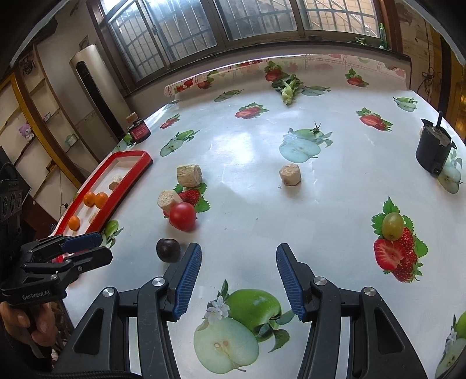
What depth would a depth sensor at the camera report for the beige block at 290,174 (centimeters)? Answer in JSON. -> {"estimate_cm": 19.5}
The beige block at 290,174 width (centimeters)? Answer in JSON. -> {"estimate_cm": 2.3}
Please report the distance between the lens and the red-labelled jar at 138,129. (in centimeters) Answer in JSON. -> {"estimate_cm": 44.0}
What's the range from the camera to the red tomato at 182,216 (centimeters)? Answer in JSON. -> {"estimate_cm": 19.2}
